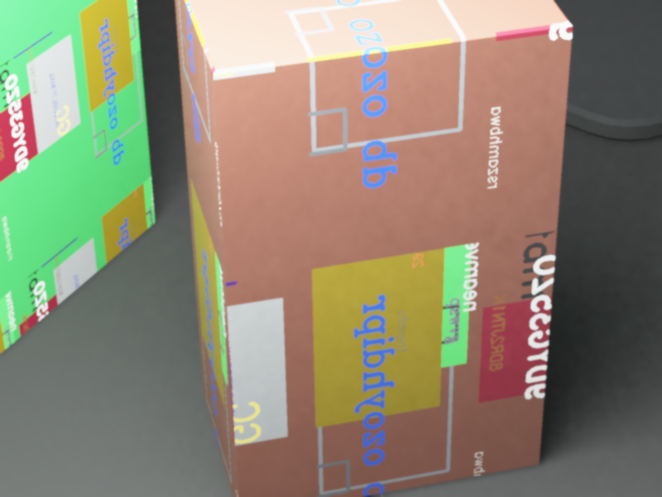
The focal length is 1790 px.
Query: The spot at <81, 166> vs the spot at <205, 12>: how much deeper into the scene is the first (inches)? Answer in JSON.
Result: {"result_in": 5.6}
Query: Is the camera more than 10 in away from the spot at <17, 56>? Answer in JSON.
Result: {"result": true}
Query: How far would I have to move to get from the spot at <131, 181> to the spot at <17, 56> in a straight line (inches)? Answer in JSON.
Result: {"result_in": 3.6}
Query: Camera distance of the spot at <602, 130> (inches)? Answer in JSON.
Result: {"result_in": 28.0}
Query: How far is the spot at <227, 349> from where the picture was taken (inches)? Answer in JSON.
Result: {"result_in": 20.0}
Query: Compared with the spot at <131, 181>, is the spot at <141, 11> farther from the camera? Answer in JSON.
Result: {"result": true}
Query: What's the distance between the spot at <205, 12> and the spot at <81, 166> (inches)? Answer in JSON.
Result: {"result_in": 6.1}
